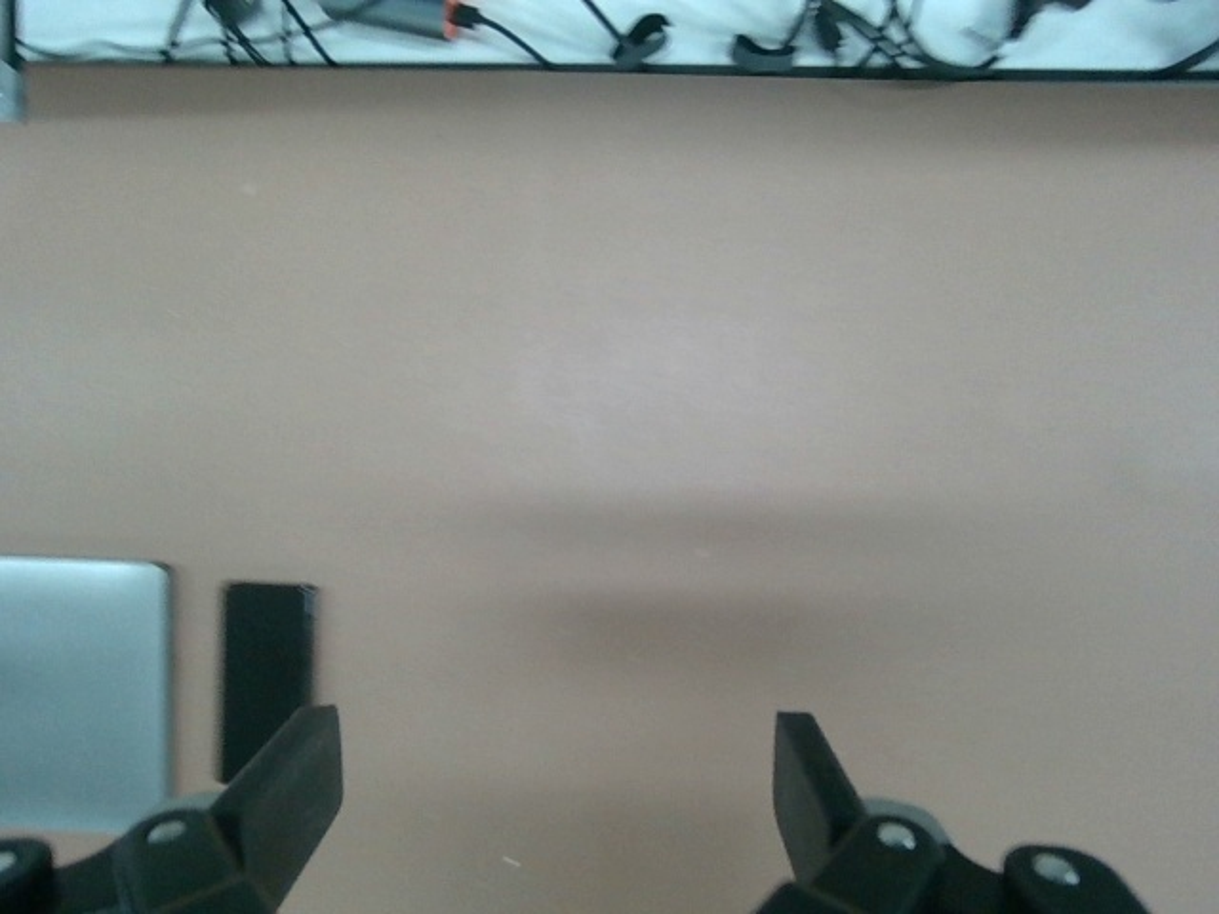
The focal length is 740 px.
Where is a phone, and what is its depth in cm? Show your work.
Pixel: (269, 617)
Edge pixels: (223, 681), (311, 683)
Apparent size = sqrt((311 - 223)**2 + (683 - 681)**2) = 88 px
True size ~ 6.9 cm
Distance from the camera = focal length * true size / apparent size = 740 * 6.9 / 88 = 58.0 cm
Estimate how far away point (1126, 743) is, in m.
0.528
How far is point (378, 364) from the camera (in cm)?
55.0
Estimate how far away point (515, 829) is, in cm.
55.6
